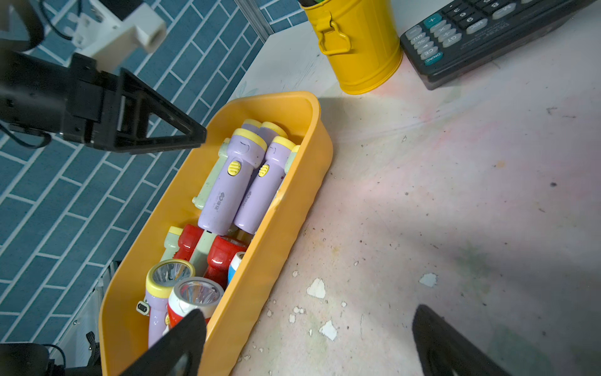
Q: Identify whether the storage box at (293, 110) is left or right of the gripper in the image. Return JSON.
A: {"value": "left"}
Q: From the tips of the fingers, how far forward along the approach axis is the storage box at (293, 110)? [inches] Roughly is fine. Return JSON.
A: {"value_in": 9}
